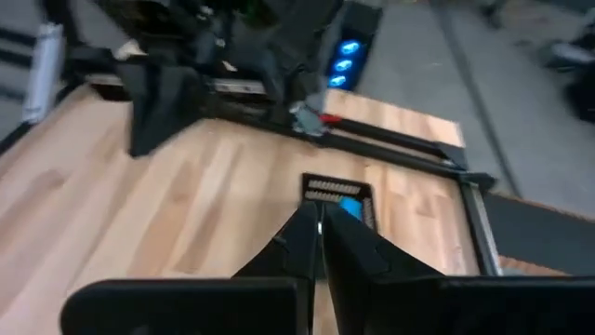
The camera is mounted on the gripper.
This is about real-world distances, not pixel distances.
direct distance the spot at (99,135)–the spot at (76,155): 4.9cm
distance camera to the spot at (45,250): 36.1cm
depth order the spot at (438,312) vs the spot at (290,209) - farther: the spot at (290,209)
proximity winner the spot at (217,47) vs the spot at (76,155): the spot at (217,47)
